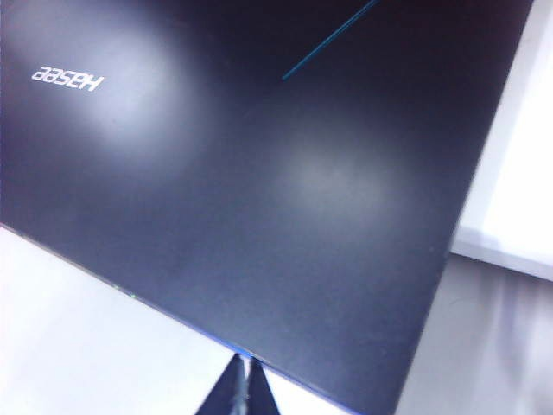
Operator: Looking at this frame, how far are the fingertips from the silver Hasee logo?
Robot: That's about 17.3 cm.
